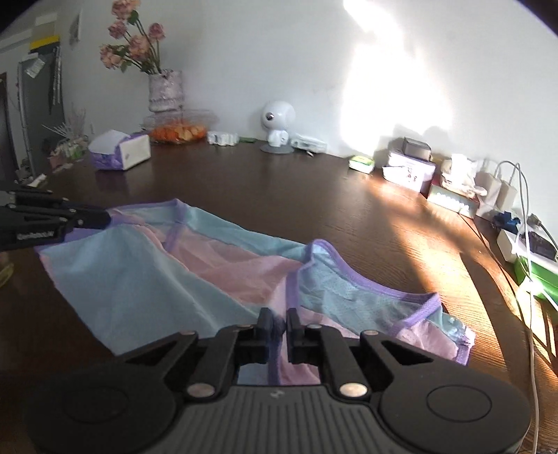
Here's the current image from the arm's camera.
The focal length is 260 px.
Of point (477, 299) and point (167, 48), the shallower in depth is point (477, 299).
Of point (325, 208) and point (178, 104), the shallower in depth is point (325, 208).
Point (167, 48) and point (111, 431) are one hundred thirteen centimetres apart.
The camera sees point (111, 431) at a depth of three centimetres.
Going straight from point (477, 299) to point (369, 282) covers fifteen centimetres.
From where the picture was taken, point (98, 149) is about forty-seven centimetres away.
